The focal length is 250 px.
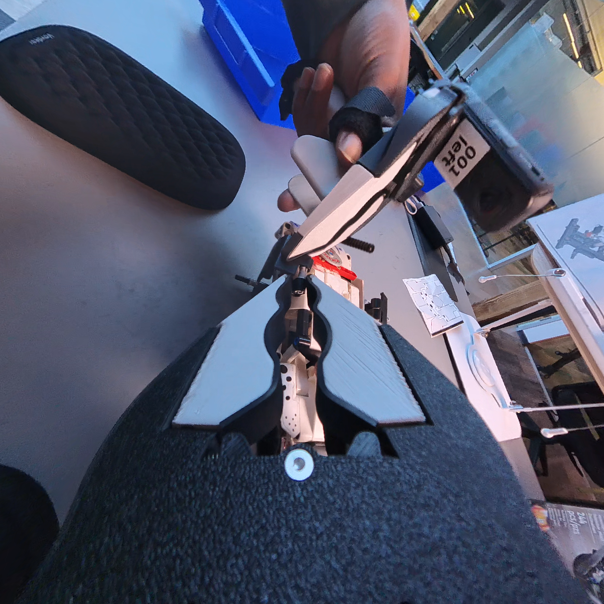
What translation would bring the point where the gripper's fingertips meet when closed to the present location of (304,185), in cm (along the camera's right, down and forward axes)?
(0.2, -7.0, 3.1)

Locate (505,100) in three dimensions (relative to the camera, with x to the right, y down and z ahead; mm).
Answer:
(3255, -3225, 4062)

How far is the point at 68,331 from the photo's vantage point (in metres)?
0.150

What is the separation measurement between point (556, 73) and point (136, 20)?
18.840 ft

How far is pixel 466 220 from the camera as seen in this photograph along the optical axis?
4101 millimetres

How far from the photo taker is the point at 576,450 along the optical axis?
1483 millimetres

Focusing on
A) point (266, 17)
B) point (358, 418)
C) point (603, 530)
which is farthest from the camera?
point (266, 17)

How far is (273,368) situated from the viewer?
0.078 metres

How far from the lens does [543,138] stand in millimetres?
3539

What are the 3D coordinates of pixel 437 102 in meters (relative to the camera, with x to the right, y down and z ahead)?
(0.075, -0.112, 0.141)

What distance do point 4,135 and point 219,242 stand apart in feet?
0.499

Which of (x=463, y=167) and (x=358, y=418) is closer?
(x=358, y=418)

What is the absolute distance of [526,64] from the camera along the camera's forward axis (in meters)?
3.896

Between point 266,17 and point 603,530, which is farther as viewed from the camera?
point 266,17

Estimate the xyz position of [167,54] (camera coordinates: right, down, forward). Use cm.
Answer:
(-16.2, -29.8, 30.5)

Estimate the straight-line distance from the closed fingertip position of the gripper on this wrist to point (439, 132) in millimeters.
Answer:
127

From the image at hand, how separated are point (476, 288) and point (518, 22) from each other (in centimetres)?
610.7

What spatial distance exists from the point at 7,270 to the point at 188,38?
0.394 metres

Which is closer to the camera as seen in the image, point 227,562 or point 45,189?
point 227,562

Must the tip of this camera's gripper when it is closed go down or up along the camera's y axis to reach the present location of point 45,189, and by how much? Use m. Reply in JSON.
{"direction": "up", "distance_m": 0.062}

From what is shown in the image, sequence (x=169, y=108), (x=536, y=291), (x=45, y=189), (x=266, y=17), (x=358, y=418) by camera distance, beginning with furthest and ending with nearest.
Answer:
(x=536, y=291), (x=266, y=17), (x=169, y=108), (x=45, y=189), (x=358, y=418)

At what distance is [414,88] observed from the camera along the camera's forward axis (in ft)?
11.141

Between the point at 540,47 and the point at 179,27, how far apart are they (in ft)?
20.145

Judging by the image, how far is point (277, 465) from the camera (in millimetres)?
52

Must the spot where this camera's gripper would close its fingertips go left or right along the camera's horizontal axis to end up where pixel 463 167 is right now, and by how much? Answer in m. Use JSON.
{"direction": "right", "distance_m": 0.121}

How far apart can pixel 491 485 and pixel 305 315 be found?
0.110 metres

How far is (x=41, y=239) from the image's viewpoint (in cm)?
16.0
